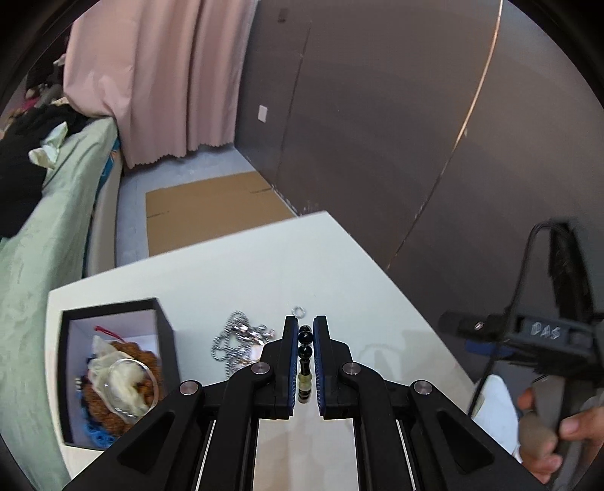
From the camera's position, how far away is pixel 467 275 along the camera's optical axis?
475 millimetres

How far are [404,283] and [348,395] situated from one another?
0.668 m

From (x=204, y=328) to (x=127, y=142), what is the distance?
4.217ft

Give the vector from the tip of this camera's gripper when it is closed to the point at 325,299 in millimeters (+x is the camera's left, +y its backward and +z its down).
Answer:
(-24, -118, 5)

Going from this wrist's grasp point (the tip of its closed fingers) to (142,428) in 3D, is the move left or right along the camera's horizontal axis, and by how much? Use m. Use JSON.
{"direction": "left", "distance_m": 0.043}

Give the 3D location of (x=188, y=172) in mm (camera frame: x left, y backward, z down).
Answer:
(676, -1175, -531)

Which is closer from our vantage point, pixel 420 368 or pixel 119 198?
pixel 420 368

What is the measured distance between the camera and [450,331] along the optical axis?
0.463 feet

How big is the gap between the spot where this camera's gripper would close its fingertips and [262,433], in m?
0.108

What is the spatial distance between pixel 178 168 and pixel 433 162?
1.343 meters

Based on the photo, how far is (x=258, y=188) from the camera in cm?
115.7

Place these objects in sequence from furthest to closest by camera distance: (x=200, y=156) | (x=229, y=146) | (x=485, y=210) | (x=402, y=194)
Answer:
(x=229, y=146) → (x=200, y=156) → (x=402, y=194) → (x=485, y=210)

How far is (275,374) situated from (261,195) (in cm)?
112.9

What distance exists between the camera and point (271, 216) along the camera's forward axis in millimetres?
1022

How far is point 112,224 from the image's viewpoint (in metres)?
0.638

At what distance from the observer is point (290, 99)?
0.832 metres

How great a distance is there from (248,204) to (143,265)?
0.877 m

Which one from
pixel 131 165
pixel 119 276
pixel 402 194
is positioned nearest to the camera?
pixel 119 276

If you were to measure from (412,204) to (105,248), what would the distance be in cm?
89.2

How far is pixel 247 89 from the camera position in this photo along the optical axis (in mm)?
1115

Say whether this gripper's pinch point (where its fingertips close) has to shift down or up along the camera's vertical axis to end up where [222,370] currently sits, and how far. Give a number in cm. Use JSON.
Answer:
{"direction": "down", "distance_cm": 5.9}

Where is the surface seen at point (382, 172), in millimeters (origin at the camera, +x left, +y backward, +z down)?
(-230, -611, -262)

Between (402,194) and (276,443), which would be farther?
(402,194)

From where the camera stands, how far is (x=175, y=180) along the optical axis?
109.8cm

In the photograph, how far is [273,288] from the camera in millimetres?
246

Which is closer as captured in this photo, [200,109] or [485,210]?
[485,210]

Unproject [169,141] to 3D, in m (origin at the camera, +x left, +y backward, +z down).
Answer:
(0.806, -1.081, -0.729)
